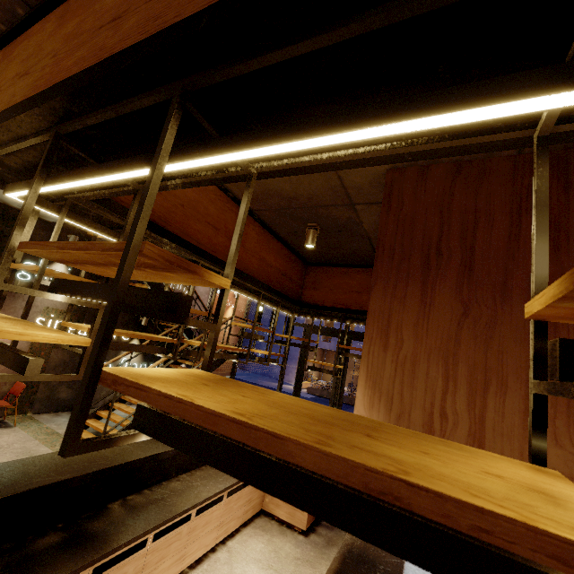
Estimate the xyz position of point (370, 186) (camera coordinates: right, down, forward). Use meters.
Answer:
(0.90, -1.09, 3.10)

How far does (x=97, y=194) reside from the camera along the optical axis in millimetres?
2162

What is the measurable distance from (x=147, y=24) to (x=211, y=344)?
131 centimetres

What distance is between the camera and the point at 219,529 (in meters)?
3.80

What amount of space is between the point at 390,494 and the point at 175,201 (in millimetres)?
3244

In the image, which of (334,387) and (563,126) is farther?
(334,387)

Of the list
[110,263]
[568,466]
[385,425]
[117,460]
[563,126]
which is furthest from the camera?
[117,460]

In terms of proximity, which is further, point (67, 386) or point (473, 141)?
point (67, 386)

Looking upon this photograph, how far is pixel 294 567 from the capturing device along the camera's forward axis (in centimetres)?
378

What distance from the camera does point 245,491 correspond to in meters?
4.29

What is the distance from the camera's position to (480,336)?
210 centimetres

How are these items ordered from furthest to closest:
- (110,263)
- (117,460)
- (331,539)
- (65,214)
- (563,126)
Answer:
(331,539) → (117,460) → (65,214) → (110,263) → (563,126)

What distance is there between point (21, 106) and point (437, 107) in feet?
6.14

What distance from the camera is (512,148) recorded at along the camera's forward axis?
1.03 metres

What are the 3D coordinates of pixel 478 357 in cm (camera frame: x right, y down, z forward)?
(138, 51, 207)

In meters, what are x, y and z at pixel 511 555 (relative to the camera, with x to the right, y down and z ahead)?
(0.40, 0.48, 0.51)

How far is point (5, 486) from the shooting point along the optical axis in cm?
240

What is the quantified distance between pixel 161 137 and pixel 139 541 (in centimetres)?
355

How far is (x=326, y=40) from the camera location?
0.77 m

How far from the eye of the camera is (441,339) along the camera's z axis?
220 centimetres

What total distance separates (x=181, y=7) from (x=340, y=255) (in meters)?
4.56

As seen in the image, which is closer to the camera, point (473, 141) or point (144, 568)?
point (473, 141)

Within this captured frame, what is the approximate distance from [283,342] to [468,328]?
178 inches
